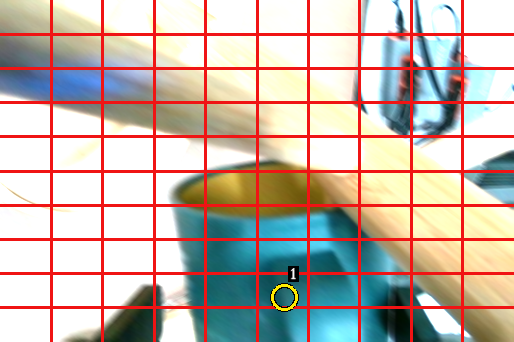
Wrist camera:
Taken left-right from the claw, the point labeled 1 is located 0.2 in right.
